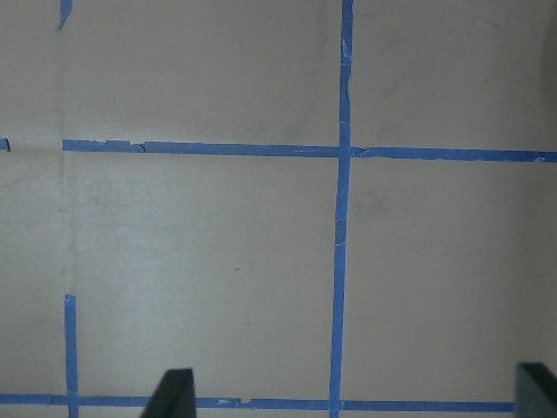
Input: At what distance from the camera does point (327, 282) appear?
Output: Roughly 48.5 cm
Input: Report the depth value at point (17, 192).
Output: Roughly 48.6 cm
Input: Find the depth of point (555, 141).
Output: Roughly 45.4 cm
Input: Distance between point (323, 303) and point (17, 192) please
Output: Roughly 29.2 cm
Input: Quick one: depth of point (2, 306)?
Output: Roughly 50.3 cm
